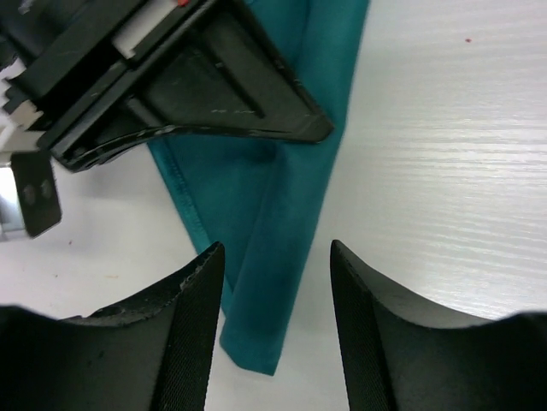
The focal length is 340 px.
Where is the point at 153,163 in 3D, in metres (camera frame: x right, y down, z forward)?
(-0.085, -0.030, 0.228)

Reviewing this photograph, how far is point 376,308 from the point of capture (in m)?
0.079

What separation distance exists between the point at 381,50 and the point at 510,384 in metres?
0.182

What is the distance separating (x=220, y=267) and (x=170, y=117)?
0.067 m

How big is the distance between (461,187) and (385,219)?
0.040m

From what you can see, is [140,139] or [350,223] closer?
[140,139]

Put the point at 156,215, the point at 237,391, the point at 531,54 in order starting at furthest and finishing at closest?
1. the point at 156,215
2. the point at 237,391
3. the point at 531,54

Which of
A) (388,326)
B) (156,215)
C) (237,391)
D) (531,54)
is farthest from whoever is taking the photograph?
(156,215)

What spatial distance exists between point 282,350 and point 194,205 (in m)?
0.104

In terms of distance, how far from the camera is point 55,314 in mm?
252

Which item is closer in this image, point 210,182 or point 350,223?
point 350,223

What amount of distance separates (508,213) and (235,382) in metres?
0.177

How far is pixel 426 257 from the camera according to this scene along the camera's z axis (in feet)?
0.564

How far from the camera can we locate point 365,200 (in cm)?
18.3

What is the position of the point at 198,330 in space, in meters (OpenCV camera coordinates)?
(-0.025, 0.038, 0.103)

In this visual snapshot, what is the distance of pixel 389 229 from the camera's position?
178mm

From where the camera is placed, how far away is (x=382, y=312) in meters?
0.077

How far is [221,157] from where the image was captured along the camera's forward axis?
0.212 m

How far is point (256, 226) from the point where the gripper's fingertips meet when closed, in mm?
37

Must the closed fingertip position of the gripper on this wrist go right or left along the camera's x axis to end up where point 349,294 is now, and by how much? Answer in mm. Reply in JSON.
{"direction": "right", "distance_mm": 24}

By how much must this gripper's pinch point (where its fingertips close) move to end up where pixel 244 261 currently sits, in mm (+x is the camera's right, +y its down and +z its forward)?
(-17, 12, 38)

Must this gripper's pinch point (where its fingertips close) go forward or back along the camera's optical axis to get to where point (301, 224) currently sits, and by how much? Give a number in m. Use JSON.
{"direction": "forward", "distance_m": 0.026}

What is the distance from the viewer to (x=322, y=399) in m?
0.186

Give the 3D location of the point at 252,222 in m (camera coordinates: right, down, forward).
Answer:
(-0.016, 0.009, 0.203)

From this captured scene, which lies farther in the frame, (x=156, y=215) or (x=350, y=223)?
(x=156, y=215)

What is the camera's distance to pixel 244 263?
188mm

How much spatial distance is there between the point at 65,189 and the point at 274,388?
20.8 centimetres
